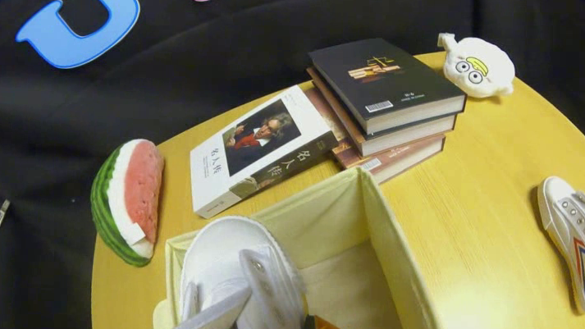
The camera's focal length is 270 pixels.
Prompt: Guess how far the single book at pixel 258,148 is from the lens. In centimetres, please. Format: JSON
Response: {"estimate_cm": 43.0}

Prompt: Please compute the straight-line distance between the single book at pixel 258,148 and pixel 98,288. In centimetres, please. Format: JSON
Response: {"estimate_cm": 50.1}

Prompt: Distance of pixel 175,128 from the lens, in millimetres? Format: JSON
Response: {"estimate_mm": 695}

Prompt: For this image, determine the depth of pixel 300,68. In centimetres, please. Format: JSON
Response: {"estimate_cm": 69.5}

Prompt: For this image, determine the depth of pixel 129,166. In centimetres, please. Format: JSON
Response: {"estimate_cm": 43.4}

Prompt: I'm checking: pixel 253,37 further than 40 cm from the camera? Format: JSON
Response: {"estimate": true}

